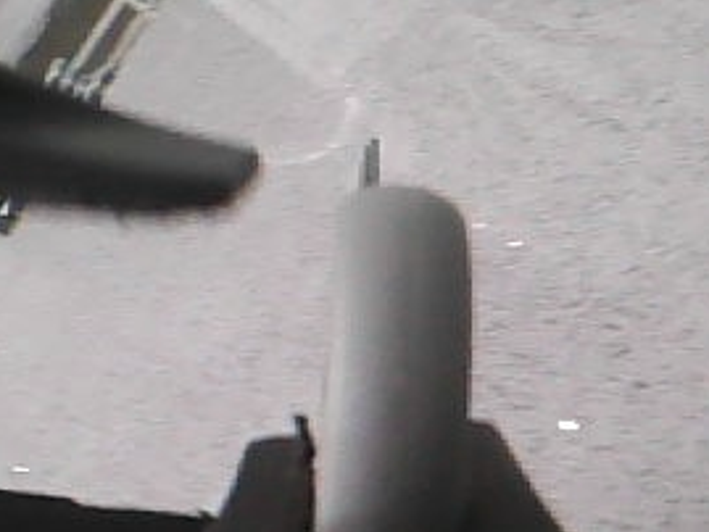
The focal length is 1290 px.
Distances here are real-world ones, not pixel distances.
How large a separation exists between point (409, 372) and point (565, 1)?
56.7 centimetres

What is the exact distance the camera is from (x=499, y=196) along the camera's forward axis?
579mm

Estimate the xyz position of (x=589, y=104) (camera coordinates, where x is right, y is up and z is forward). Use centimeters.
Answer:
(10.4, 7.1, 56.4)

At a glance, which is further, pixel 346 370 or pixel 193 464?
pixel 193 464

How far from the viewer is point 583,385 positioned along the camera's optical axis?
468 millimetres

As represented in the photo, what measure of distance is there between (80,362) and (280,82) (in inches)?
9.04

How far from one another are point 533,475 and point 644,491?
0.174 ft

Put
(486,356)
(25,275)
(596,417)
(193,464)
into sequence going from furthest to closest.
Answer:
1. (25,275)
2. (193,464)
3. (486,356)
4. (596,417)

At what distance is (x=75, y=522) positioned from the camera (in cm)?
23.4

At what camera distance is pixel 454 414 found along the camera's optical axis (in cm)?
9.1

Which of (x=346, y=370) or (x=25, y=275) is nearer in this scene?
(x=346, y=370)

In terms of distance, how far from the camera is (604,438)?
17.50 inches

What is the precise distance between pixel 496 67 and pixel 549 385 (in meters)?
0.22

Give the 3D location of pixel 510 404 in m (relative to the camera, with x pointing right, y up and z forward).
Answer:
(0.059, -0.052, 0.493)

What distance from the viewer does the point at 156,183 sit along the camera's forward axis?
0.19m

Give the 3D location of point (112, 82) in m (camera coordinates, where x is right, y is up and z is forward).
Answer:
(-0.228, 0.173, 1.210)

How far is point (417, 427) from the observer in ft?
0.29

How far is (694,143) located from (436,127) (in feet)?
0.63

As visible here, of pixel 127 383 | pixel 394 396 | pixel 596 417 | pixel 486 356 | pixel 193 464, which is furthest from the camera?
pixel 127 383

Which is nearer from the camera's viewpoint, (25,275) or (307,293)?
(307,293)

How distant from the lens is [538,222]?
21.46 inches

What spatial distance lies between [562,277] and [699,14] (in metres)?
0.13

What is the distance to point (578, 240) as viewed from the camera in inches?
20.36
